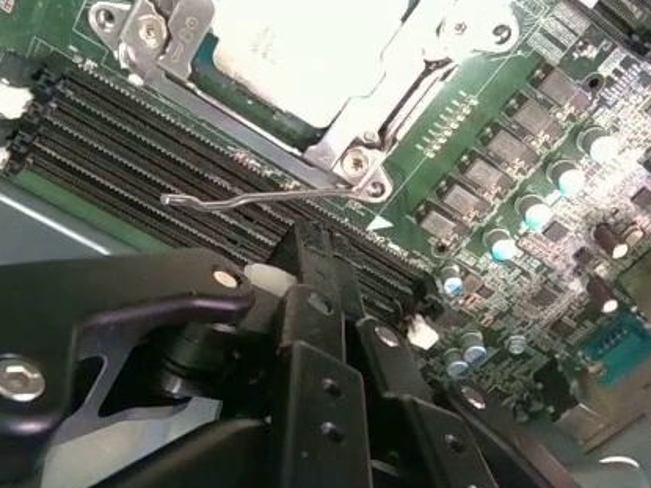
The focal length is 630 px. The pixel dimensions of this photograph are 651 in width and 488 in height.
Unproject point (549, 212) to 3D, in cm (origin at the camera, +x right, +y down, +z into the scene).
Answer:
(6.9, -0.9, 20.0)

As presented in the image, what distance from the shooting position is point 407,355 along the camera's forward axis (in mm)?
121

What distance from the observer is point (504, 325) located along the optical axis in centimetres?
23.2

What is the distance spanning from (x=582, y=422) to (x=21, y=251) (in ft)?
0.66

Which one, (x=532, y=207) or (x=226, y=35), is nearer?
(x=226, y=35)

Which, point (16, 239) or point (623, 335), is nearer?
point (16, 239)

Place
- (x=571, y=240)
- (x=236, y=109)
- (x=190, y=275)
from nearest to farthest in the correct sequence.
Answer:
(x=190, y=275)
(x=236, y=109)
(x=571, y=240)

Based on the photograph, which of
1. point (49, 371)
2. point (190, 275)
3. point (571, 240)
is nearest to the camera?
point (49, 371)

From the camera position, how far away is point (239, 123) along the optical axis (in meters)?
0.19

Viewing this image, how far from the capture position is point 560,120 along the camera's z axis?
19.4 centimetres

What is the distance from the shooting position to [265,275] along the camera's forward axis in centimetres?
12.8

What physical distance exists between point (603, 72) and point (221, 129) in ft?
0.36

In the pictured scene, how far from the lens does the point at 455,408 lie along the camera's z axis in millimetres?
112

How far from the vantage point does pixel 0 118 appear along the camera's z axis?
0.17 m

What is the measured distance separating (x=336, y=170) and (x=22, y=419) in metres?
0.14

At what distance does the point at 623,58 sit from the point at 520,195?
0.153 feet

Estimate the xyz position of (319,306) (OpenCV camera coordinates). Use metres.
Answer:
(-0.001, 0.012, 0.119)

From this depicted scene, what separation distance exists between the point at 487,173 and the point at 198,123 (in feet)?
0.29

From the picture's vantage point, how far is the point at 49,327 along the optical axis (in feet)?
0.25

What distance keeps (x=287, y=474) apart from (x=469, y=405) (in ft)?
0.18

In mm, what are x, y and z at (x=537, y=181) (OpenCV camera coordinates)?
(66, -19, 203)

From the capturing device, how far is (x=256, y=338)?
109 millimetres

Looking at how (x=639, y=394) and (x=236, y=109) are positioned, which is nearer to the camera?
(x=236, y=109)
